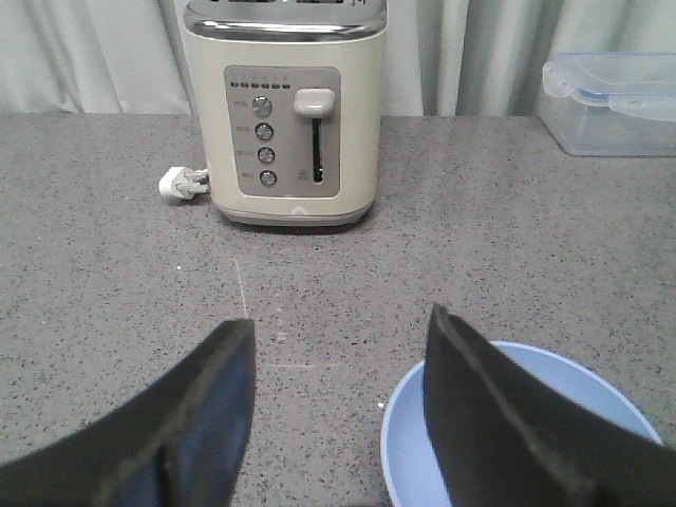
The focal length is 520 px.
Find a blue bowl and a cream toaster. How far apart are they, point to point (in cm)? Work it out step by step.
Blue bowl: at (407, 443), depth ≈ 27.5 cm
Cream toaster: at (290, 117), depth ≈ 38.9 cm
Difference in the image plane ≈ 20.9 cm
Depth difference = 38.9 - 27.5 = 11.4 cm
Straight-line distance = sqrt(difference in the image plane^2 + depth difference^2) = sqrt(20.9^2 + 11.4^2) = 23.8 cm
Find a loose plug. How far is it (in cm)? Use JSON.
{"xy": [180, 185], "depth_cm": 49.0}
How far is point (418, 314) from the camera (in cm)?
39.1
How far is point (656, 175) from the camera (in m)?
0.550
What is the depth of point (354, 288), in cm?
41.2
